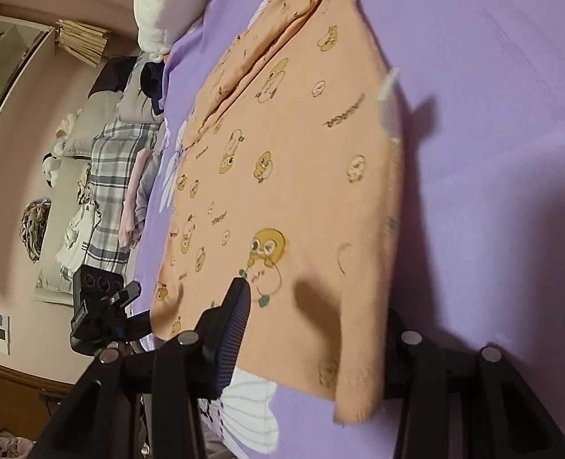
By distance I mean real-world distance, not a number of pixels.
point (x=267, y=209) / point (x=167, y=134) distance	26 inches
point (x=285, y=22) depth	9 inches
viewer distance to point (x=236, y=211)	8 inches
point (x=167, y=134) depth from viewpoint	27 inches
